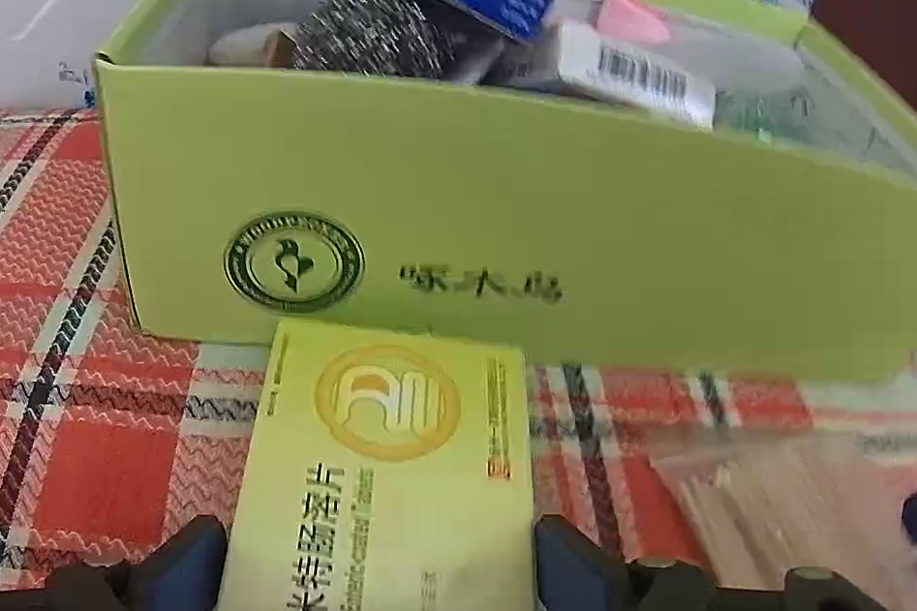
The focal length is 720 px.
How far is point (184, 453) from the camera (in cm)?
18.1
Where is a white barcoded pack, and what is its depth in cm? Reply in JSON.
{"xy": [641, 70], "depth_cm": 20.2}
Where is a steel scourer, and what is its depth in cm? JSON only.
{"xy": [370, 32], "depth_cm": 17.8}
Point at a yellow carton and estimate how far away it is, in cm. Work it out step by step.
Position in the image: (390, 501)
Edges: (230, 531), (531, 529)
Apparent span = sqrt((531 - 230)^2 + (531 - 529)^2) = 301 px
Physical span: about 6.0 cm
Distance = focal length * physical span / apparent span = 720 * 6.0 / 301 = 14.4 cm
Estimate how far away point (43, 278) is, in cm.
21.6
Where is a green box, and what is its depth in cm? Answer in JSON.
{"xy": [486, 222], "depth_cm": 17.7}
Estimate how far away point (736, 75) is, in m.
0.30
